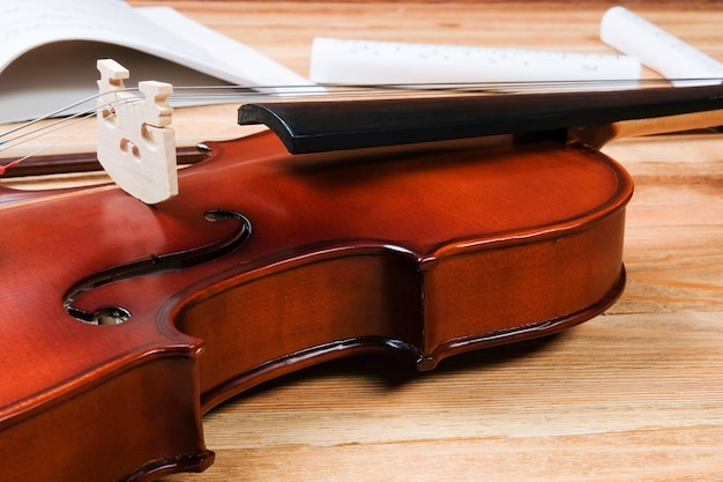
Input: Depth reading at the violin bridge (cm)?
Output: 35.7
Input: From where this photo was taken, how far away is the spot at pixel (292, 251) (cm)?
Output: 34.9
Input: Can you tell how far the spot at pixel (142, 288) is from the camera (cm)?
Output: 33.1
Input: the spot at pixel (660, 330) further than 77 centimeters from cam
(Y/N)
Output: N
